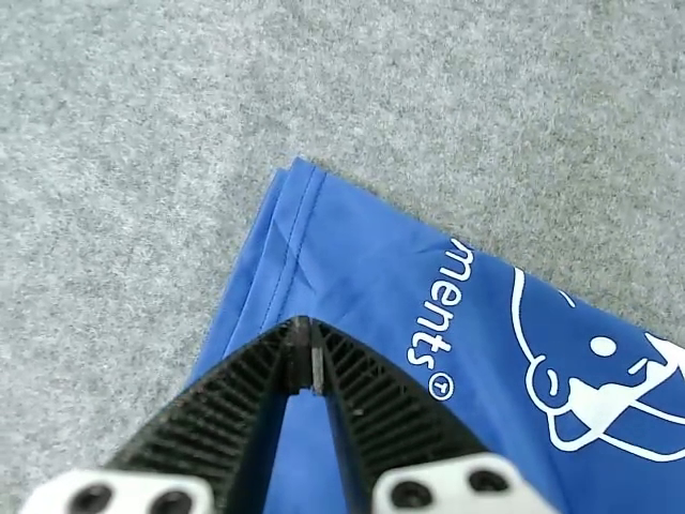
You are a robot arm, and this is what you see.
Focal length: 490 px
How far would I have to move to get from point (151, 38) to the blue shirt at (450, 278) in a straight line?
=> 18.3cm
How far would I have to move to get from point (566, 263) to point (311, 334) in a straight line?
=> 15.8cm
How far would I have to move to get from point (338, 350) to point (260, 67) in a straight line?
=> 16.8cm
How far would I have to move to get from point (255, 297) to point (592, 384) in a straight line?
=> 15.7cm
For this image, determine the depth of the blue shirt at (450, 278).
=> 22.4cm
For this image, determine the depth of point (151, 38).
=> 23.7cm
